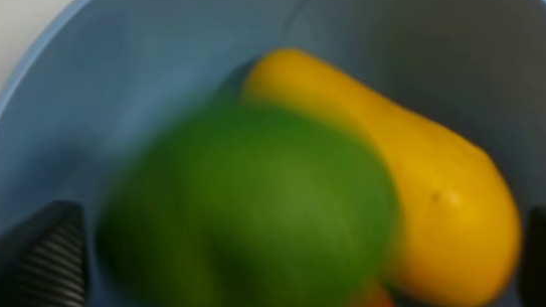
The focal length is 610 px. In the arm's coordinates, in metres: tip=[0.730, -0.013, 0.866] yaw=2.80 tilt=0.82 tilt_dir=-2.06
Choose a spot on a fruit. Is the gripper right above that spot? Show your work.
Fruit: pixel (457, 261)
Going straight down, the gripper lands at: (241, 297)
Offset right in the picture: about 0.050 m
Offset up in the picture: about 0.003 m
Picture right, in the arm's axes = (cos(yaw), sin(yaw)) = (cos(2.80), sin(2.80)) = (-0.942, 0.335)
Picture up, in the arm's axes = (-sin(yaw), cos(yaw)) = (-0.335, -0.942)
Move = offset right * picture right + offset up * picture up = 0.050 * (-0.942, 0.335) + 0.003 * (-0.335, -0.942) = (-0.048, 0.014) m
Goal = tip + move = (0.730, -0.013) + (-0.048, 0.014) = (0.682, 0.001) m
Length of the move = sqrt((-0.048)^2 + 0.014^2) = 0.050 m
Lined up (within 0.02 m)? 0.050 >= 0.02, so no
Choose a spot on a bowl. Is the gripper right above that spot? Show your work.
Bowl: pixel (466, 18)
Going straight down, the gripper lands at: (241, 297)
Offset right in the picture: about 0.062 m
Offset up in the picture: about 0.078 m
Picture right, in the arm's axes = (cos(yaw), sin(yaw)) = (cos(2.80), sin(2.80)) = (-0.942, 0.335)
Picture up, in the arm's axes = (-sin(yaw), cos(yaw)) = (-0.335, -0.942)
Move = offset right * picture right + offset up * picture up = 0.062 * (-0.942, 0.335) + 0.078 * (-0.335, -0.942) = (-0.085, -0.053) m
Goal = tip + move = (0.730, -0.013) + (-0.085, -0.053) = (0.645, -0.066) m
Length of the move = sqrt((-0.085)^2 + (-0.053)^2) = 0.100 m
Lined up (within 0.02 m)? 0.100 >= 0.02, so no
